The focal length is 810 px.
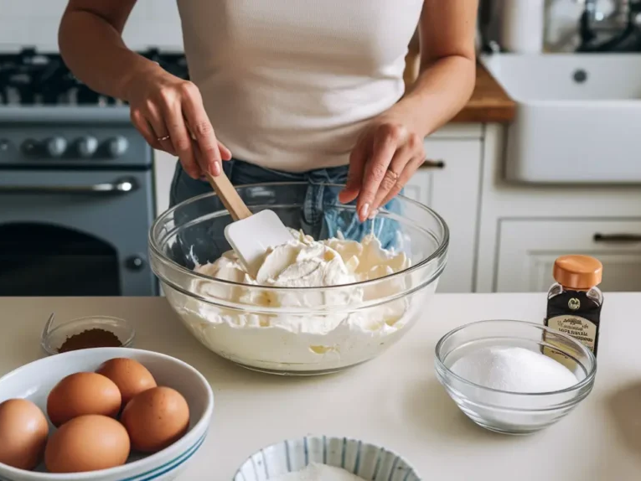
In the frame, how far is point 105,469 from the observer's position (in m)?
0.59

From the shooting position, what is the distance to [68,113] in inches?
70.1

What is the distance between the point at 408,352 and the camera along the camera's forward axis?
0.91 metres

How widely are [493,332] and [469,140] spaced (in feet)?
3.32

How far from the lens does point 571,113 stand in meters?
1.73

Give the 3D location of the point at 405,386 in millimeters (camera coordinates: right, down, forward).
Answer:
(87, 151, 836)

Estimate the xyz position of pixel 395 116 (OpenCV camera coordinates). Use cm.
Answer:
(9, -15, 100)

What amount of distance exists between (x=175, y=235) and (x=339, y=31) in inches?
13.2

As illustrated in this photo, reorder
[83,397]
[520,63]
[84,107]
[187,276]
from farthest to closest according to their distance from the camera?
[520,63]
[84,107]
[187,276]
[83,397]

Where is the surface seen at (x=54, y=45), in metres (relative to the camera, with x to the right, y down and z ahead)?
(-0.75, -0.55, 2.29)

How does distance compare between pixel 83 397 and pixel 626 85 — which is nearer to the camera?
pixel 83 397

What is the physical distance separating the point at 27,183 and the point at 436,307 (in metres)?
1.16

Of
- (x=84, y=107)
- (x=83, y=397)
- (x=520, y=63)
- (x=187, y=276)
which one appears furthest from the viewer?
(x=520, y=63)

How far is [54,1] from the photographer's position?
7.40ft

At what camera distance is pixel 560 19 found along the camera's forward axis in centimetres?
222

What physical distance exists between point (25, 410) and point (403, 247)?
0.54 metres

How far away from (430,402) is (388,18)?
511mm

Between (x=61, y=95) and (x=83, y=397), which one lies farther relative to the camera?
(x=61, y=95)

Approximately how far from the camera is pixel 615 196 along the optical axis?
1855mm

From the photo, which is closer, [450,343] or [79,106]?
[450,343]

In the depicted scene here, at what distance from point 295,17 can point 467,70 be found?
10.4 inches

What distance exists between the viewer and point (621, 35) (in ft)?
7.29

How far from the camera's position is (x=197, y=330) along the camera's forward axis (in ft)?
2.74
